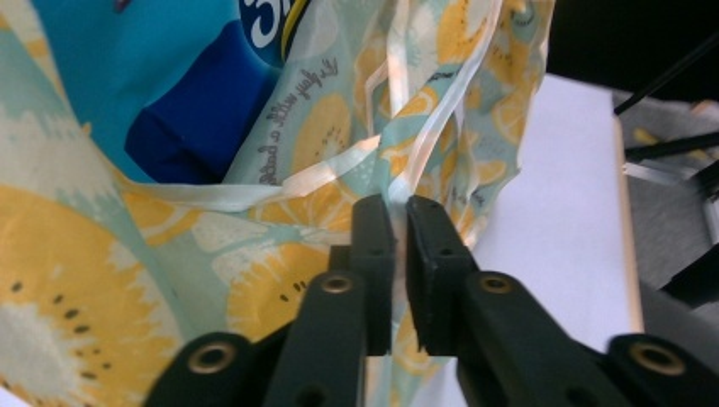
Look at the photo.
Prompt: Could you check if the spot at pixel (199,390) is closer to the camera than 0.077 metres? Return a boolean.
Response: true

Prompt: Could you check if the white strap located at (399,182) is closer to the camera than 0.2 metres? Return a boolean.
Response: true

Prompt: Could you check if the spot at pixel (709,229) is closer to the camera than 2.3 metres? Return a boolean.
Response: true

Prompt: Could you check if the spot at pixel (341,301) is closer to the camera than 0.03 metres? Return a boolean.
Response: false

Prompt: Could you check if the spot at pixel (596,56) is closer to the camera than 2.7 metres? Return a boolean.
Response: true

